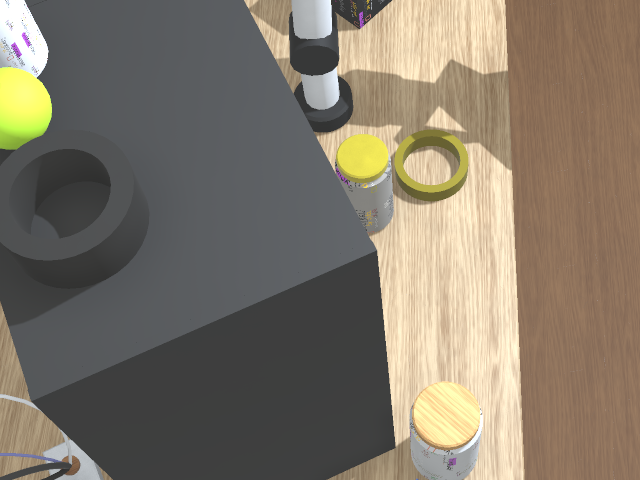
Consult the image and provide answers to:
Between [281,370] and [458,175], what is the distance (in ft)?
1.835

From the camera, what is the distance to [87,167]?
80.1cm

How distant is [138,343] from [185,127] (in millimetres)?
187

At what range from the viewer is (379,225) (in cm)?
134.6

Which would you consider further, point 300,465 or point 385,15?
point 385,15

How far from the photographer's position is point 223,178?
81.2cm

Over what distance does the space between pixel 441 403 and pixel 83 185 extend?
471 millimetres

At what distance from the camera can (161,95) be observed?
85.4 centimetres

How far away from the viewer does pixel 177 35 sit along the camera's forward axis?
0.881 metres

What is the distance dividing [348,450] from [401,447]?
0.096 metres

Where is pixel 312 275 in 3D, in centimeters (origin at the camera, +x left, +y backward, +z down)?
(0.6, -76.6, 2.6)

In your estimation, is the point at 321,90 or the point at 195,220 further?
the point at 321,90

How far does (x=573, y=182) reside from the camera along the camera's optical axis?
2140 millimetres

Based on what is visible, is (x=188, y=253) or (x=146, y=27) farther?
(x=146, y=27)

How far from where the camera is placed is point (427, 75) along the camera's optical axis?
4.827 feet

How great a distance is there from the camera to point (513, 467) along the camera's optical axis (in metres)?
1.207

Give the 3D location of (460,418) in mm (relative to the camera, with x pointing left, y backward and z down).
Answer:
(-147, -1089, 186)
